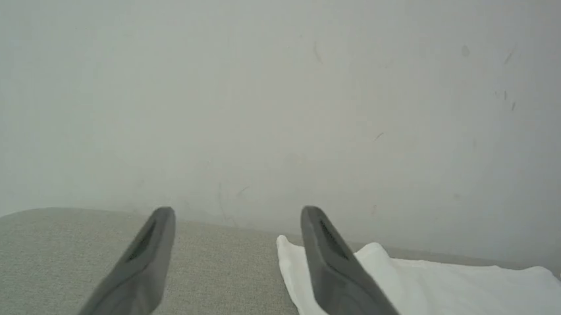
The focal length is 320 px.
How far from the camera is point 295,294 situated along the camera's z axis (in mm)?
305

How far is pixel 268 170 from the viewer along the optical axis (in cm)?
54.8

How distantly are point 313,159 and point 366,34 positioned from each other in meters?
0.201

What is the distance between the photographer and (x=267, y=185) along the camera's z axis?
557mm

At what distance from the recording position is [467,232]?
23.30 inches

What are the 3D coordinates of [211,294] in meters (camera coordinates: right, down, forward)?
(-0.066, 0.130, 0.297)

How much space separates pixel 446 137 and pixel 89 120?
0.576m

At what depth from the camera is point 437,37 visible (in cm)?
48.1

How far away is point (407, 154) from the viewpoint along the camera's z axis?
1.774ft

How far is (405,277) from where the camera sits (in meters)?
0.353

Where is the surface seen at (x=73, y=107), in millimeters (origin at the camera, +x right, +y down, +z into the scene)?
(-341, -83, 505)

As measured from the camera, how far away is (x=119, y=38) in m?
0.470

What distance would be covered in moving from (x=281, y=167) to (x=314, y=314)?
11.42 inches

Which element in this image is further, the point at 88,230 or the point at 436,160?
the point at 436,160

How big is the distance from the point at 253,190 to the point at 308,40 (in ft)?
0.837

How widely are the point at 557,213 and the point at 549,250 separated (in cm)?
7.6

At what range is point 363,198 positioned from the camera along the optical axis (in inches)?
22.30

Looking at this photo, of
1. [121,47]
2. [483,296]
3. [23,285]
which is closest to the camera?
[23,285]

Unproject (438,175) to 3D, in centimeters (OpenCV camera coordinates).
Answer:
(25.6, 3.0, 55.3)

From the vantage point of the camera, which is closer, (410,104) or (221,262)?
(221,262)

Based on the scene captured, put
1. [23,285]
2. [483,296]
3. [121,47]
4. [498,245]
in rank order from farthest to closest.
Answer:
[498,245] > [121,47] > [483,296] > [23,285]

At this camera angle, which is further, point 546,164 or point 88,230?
point 546,164

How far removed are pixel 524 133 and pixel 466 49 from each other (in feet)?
0.554
